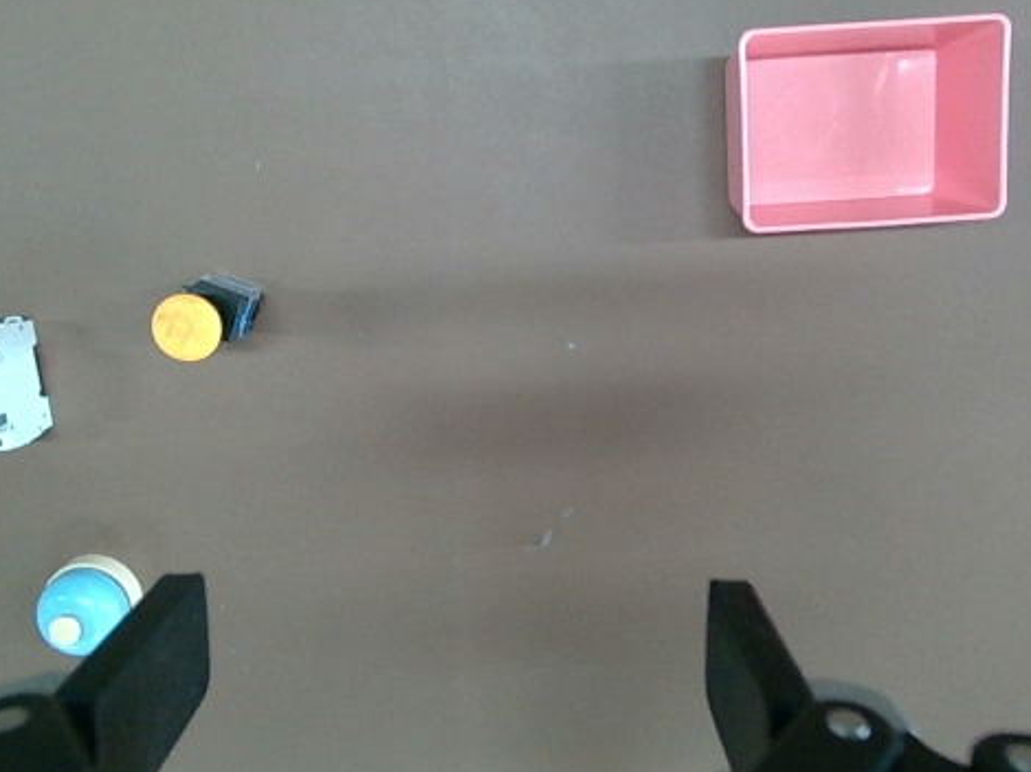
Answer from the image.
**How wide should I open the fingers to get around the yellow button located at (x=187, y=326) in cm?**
Approximately 4 cm.

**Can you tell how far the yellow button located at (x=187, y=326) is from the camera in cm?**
Approximately 48 cm.

